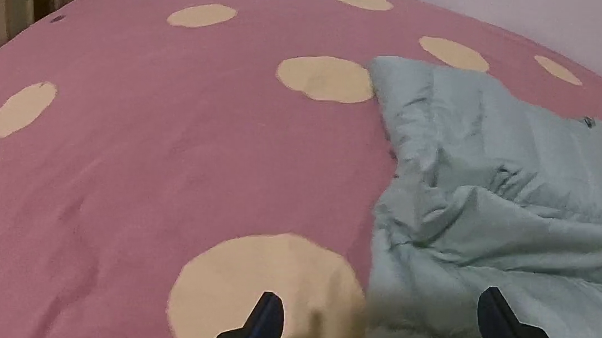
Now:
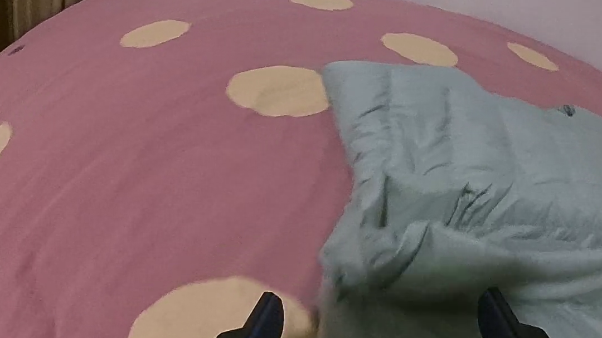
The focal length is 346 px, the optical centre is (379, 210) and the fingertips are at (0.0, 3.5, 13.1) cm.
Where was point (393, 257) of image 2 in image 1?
[443, 213]
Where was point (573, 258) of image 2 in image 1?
[592, 230]
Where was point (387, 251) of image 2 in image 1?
[438, 207]
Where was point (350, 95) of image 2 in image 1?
[395, 87]
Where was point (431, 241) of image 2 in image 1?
[475, 202]
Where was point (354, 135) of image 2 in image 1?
[399, 121]
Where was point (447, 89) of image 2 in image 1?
[481, 91]
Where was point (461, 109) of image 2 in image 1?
[492, 109]
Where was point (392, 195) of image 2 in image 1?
[442, 165]
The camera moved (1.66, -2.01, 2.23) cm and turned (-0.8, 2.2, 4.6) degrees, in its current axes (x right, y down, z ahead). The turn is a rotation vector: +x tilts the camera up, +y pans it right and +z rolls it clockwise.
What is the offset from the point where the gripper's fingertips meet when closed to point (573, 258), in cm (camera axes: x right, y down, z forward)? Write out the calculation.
In image 1: (592, 230)
Lens distortion: too large to triangulate
Depth ≈ 18.4 cm
Right of the camera ≈ 11.7 cm
Down from the camera ≈ 2.8 cm
From the fingertips = (right, down, depth) − fingertips = (11.7, 2.8, 18.4) − (0.0, 3.5, 13.1) = (11.7, -0.7, 5.3) cm
Is that point where the fingertips would close? no
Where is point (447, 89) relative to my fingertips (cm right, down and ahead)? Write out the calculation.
In image 1: (481, 91)
Lens distortion: too large to triangulate
Depth ≈ 30.7 cm
Right of the camera ≈ 6.4 cm
Down from the camera ≈ -11.4 cm
From the fingertips = (right, down, depth) − fingertips = (6.4, -11.4, 30.7) − (0.0, 3.5, 13.1) = (6.4, -14.9, 17.6) cm
Is that point where the fingertips would close? no
